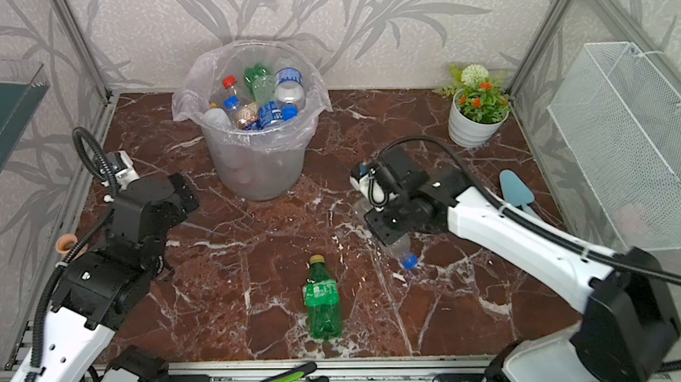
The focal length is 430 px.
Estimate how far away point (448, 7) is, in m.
1.06
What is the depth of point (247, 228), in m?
0.96
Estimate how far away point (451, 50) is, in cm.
117.9
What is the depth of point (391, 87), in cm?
125.4
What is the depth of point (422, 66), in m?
1.22
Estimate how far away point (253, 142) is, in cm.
78.7
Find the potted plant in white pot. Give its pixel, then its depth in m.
(480, 106), 0.989 m
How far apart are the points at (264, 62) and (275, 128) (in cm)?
24.2
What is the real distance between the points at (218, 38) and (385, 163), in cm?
64.5
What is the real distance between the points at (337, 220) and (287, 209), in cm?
11.8
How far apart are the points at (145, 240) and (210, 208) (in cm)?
47.9
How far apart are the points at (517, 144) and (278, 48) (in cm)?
67.7
